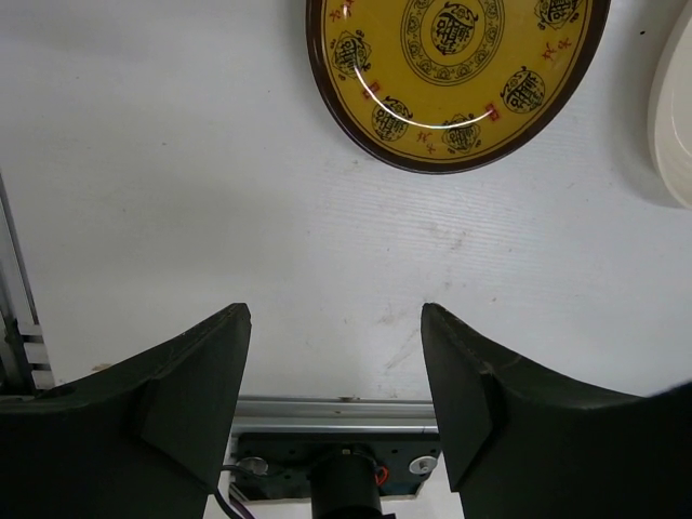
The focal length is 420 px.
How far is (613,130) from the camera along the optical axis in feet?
0.873

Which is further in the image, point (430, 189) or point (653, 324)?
point (653, 324)

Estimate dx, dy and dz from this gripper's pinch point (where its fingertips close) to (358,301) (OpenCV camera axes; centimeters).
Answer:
(1.3, 1.0, 16.5)

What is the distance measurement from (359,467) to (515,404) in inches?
14.13

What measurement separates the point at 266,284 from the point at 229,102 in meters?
0.123

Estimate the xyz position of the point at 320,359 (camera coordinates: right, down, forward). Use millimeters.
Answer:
(-23, 76, 342)

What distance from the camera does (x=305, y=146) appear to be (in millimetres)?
247

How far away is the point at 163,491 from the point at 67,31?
222 millimetres

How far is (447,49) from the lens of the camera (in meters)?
0.220

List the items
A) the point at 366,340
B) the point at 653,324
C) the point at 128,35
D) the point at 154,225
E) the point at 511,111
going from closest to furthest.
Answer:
the point at 128,35
the point at 511,111
the point at 154,225
the point at 366,340
the point at 653,324

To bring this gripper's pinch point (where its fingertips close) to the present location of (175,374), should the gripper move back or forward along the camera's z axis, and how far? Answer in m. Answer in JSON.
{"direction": "back", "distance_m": 0.061}

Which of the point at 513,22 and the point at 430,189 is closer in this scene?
the point at 513,22

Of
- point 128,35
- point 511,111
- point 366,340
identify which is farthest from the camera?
point 366,340

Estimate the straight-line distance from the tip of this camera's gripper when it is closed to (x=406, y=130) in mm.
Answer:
133

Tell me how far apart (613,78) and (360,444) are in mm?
352

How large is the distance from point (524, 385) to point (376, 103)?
18.8 centimetres

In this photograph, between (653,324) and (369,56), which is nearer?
(369,56)

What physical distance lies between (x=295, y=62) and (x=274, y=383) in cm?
24.3

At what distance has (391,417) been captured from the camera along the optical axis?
0.394 metres

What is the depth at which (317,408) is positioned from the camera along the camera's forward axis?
373mm

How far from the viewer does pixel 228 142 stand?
0.240 meters

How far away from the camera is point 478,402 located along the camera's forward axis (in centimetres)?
8.2

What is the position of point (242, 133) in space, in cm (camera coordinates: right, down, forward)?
(-6.0, -7.5, 23.9)

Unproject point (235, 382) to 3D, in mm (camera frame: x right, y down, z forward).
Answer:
(-36, 36, 132)

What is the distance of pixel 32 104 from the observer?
0.218 meters

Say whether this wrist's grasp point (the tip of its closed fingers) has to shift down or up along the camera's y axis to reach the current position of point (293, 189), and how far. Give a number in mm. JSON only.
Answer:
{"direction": "up", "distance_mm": 63}

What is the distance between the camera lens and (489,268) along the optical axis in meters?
0.313
